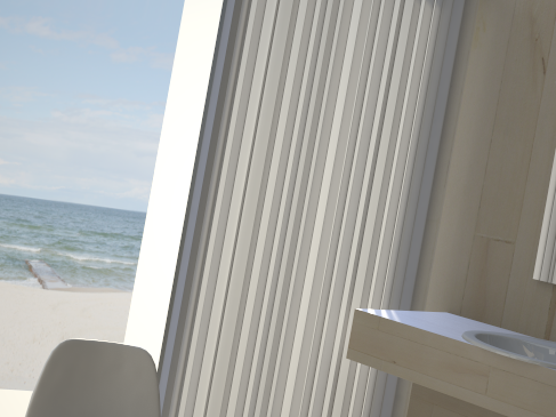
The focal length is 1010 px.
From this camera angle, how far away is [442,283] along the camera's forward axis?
3942 millimetres

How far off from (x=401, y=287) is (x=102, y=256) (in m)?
10.3

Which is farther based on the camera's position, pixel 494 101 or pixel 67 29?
pixel 67 29

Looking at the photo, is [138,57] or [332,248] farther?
[138,57]

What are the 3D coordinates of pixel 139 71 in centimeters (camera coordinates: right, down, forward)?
(-187, -186, 1361)

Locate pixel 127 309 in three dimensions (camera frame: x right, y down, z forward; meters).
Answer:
(-2.06, 1.37, 13.92)

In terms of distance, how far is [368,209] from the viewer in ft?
11.9

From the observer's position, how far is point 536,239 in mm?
3660

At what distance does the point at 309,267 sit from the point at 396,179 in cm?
50

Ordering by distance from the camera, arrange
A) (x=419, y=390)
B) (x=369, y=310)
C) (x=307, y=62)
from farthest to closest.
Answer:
(x=419, y=390) → (x=369, y=310) → (x=307, y=62)

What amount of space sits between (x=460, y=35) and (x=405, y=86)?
1.30 feet

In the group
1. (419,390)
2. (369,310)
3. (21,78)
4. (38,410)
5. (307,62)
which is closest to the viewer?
(38,410)

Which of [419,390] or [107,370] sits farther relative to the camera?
[419,390]

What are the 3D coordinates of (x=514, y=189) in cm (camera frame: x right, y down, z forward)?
(88, -7, 375)

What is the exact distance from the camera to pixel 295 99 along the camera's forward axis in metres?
3.29

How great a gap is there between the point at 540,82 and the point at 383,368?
3.95 feet

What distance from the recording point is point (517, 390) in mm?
3054

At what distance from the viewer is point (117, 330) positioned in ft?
45.6

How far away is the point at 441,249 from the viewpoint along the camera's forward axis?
3.96m

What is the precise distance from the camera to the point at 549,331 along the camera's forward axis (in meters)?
3.59

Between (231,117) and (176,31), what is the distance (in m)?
10.9

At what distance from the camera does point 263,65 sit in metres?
3.19

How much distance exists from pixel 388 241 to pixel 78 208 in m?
10.3
